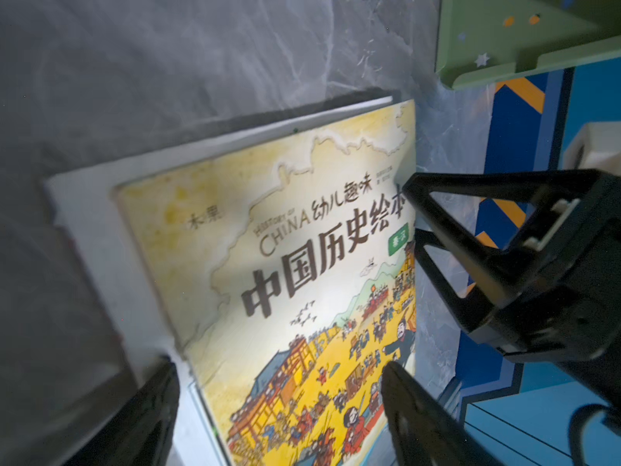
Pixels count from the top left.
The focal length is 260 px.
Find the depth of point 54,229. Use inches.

~2.6 in

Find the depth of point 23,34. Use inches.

~2.2 in

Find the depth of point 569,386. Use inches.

~16.4 in

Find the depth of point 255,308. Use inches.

~4.7 in

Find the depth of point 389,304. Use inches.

~8.5 in

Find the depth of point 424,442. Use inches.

~3.1 in

